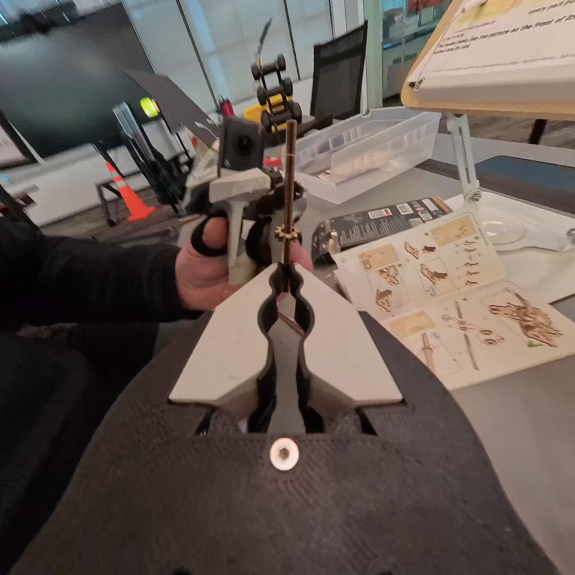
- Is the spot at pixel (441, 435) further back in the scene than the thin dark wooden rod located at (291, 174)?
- No.
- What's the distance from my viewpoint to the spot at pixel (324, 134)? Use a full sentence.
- From the viewpoint of this photo, the spot at pixel (324, 134) is 61.4 cm away.
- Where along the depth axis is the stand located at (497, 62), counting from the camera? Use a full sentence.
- The stand located at (497, 62) appears at a camera distance of 21.9 cm.
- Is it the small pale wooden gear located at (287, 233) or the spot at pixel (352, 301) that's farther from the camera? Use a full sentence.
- Checking the small pale wooden gear located at (287, 233) against the spot at pixel (352, 301), the farther from the camera turns out to be the spot at pixel (352, 301).
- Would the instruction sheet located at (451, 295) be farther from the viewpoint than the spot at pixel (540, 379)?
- Yes.
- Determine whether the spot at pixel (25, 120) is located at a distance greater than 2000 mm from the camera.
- Yes.
